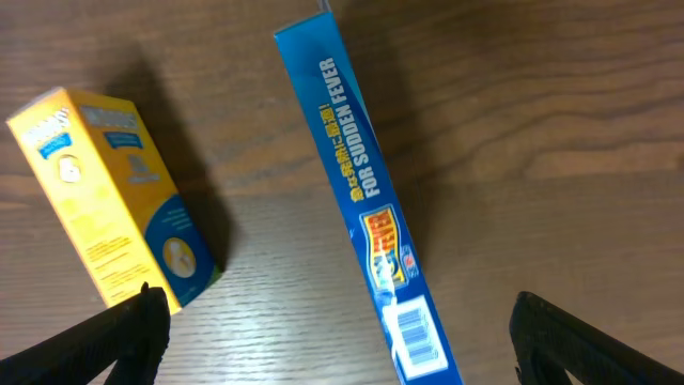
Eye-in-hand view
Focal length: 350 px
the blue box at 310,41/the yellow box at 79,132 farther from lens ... The yellow box.
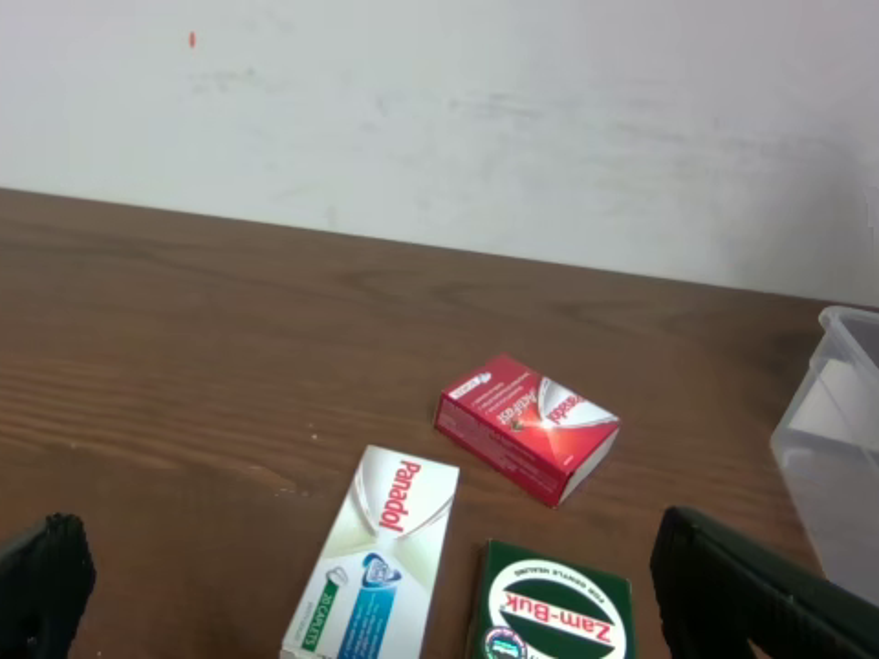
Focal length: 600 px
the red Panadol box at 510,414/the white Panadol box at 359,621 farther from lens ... The red Panadol box.
